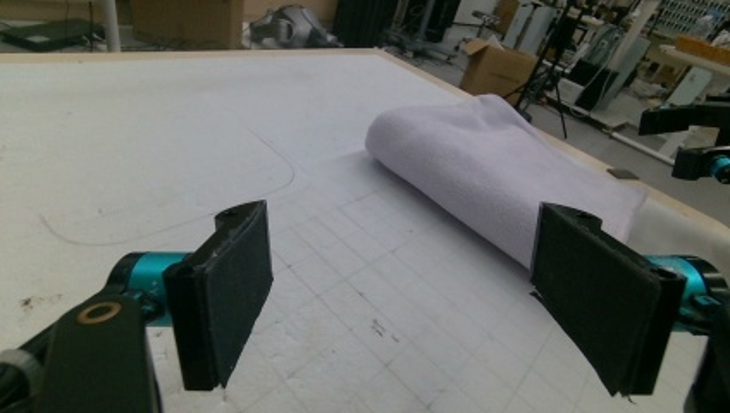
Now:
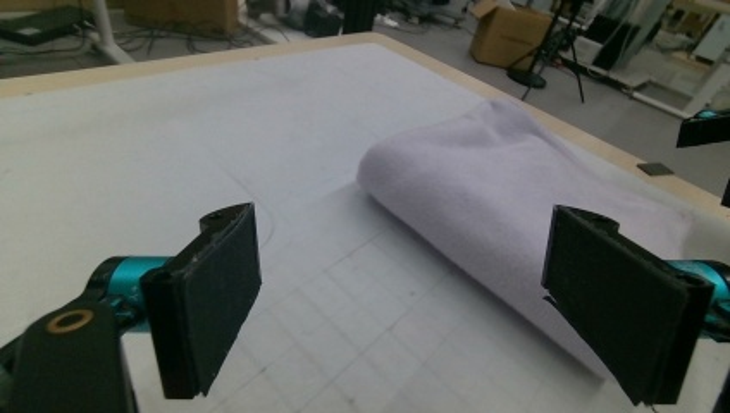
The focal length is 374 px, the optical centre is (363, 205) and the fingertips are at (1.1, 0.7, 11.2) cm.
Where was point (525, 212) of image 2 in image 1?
[506, 169]
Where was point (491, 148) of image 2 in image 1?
[479, 132]
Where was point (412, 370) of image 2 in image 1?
[410, 279]
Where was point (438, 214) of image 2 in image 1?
[434, 165]
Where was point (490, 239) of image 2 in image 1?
[477, 184]
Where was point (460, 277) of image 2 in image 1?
[452, 223]
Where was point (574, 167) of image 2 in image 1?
[548, 152]
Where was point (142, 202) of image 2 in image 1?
[183, 147]
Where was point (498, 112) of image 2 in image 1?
[485, 105]
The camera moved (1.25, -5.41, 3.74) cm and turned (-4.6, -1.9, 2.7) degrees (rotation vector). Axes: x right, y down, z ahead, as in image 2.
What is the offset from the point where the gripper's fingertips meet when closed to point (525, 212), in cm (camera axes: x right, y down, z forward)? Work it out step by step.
Same point in image 1: (506, 169)
Lens distortion: small
Corrected for the turn = (506, 169) rotated by (4.6, 1.9, -2.7) degrees = (520, 131)
Parallax in y = 131 - 212 = -81 px
Pixels from centre = 131 - 205 = -74 px
Depth = (focal length × move down - pixels from centre × move ahead) / parallax = (374 × (-5.41) - (-74) × 3.74) / (-81) = (-2023.34 - (-276.76)) / (-81) = -1746.58 / (-81) = 21.6 cm
Right of the camera = (x - centre x) × depth / focal length = (525 - 363) × 21.6 / 374 = 9.4 cm
Down from the camera = (y - centre y) × depth / focal length = (212 - 205) × 21.6 / 374 = 0.4 cm
Offset = (right, down, depth) - fingertips = (9.4, 0.4, 21.6) - (1.1, 0.7, 11.2) = (8.3, -0.3, 10.4) cm
Between the fingers? no
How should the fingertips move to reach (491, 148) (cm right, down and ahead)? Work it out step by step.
Same point in image 1: (479, 132)
Lens distortion: small
Corrected for the turn = (479, 132) rotated by (4.6, 1.9, -2.7) degrees = (491, 93)
Parallax in y = 93 - 148 = -55 px
Pixels from centre = 93 - 205 = -112 px
Depth = (focal length × move down - pixels from centre × move ahead) / parallax = (374 × (-5.41) - (-112) × 3.74) / (-55) = (-2023.34 - (-418.88)) / (-55) = -1604.46 / (-55) = 29.2 cm
Right of the camera = (x - centre x) × depth / focal length = (491 - 363) × 29.2 / 374 = 10.0 cm
Down from the camera = (y - centre y) × depth / focal length = (148 - 205) × 29.2 / 374 = -4.5 cm
Offset = (right, down, depth) - fingertips = (10.0, -4.5, 29.2) - (1.1, 0.7, 11.2) = (8.9, -5.2, 18.0) cm
Between the fingers? no
